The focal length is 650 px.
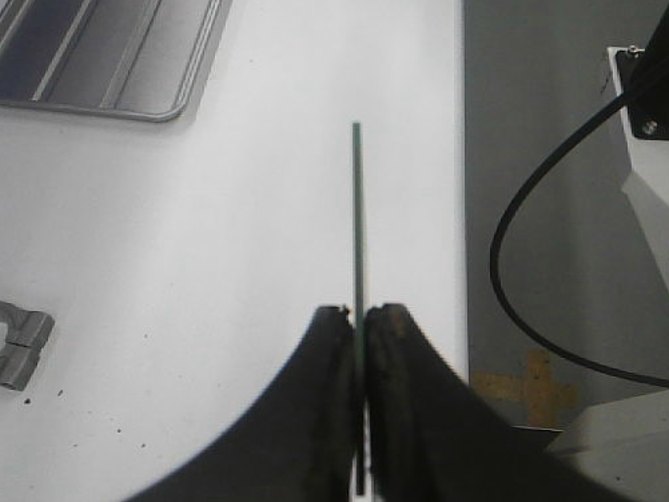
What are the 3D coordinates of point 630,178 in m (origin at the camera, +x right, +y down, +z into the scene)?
(0.192, -0.047, 0.418)

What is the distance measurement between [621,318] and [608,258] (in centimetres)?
12.3

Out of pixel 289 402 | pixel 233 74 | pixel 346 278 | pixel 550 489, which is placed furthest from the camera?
pixel 233 74

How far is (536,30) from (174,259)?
1421 millimetres

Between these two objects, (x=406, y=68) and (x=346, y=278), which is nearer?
(x=346, y=278)

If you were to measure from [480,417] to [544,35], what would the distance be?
5.361 feet

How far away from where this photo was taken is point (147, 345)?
348mm

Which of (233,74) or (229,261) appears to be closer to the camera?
(229,261)

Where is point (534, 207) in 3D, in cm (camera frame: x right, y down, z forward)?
(40.4, -8.7, 130.8)

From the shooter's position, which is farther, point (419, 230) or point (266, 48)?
point (266, 48)

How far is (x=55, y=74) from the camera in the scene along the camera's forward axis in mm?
441

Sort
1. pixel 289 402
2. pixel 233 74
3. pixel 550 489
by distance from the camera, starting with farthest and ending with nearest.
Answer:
pixel 233 74 → pixel 289 402 → pixel 550 489

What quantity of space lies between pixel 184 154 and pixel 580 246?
102.6 centimetres

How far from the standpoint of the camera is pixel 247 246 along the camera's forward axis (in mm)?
379

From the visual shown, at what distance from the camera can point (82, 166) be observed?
0.406 meters

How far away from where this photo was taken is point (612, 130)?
1.460 ft

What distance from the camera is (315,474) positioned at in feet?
0.225

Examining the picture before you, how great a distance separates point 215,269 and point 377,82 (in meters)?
0.175

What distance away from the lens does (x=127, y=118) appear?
16.65 inches

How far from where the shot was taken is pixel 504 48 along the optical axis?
59.76 inches

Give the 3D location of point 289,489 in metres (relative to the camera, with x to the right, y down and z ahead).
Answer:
(-0.004, 0.022, 0.064)

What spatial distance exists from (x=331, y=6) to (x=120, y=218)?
228 mm

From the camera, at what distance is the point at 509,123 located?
4.600 ft
